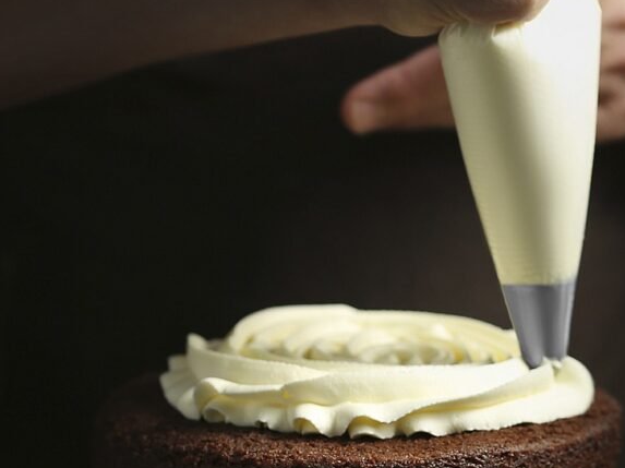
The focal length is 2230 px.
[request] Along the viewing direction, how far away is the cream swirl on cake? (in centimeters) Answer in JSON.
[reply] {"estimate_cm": 66.4}
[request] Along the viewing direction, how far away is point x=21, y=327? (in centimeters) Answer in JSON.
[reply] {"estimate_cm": 90.0}
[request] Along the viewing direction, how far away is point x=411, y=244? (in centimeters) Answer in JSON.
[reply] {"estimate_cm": 86.1}
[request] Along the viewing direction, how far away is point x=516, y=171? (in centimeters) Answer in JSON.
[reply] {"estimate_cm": 62.5}
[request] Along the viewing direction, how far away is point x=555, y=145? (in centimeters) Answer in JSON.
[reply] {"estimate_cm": 62.2}
